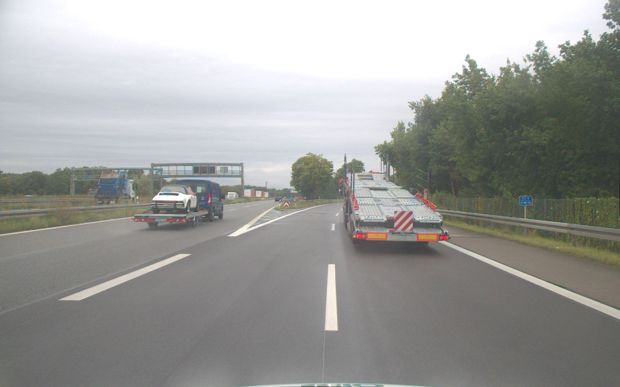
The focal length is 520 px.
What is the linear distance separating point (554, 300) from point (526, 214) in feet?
54.7

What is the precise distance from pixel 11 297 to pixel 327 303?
4.65 metres

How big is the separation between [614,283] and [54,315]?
30.9 feet

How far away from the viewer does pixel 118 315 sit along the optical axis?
6.69 m

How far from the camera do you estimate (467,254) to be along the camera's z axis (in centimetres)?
1451

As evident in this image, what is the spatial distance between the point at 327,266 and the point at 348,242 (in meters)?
1.82

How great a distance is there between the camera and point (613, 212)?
17.0 meters

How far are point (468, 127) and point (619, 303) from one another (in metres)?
29.6

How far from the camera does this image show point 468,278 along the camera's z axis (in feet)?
33.1

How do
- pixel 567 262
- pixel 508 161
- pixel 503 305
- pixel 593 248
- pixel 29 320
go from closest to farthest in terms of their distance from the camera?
pixel 29 320 < pixel 503 305 < pixel 567 262 < pixel 593 248 < pixel 508 161

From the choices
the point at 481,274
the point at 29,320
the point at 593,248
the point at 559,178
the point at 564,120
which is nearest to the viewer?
the point at 29,320

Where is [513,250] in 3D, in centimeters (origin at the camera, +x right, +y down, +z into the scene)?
(607, 174, 1595)

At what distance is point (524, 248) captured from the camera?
16.5 m

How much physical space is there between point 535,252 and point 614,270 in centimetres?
376

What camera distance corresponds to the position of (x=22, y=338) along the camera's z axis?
5476 mm

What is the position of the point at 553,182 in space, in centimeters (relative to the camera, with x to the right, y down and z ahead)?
(1235, -38, 2695)

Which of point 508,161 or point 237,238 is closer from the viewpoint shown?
point 237,238

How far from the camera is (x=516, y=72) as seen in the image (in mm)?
30059

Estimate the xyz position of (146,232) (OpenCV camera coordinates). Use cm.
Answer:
(-686, 164, 2125)

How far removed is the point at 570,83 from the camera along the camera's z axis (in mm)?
23756

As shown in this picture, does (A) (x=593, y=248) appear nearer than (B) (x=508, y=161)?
Yes

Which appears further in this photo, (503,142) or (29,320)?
(503,142)

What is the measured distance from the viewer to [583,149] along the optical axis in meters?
22.8
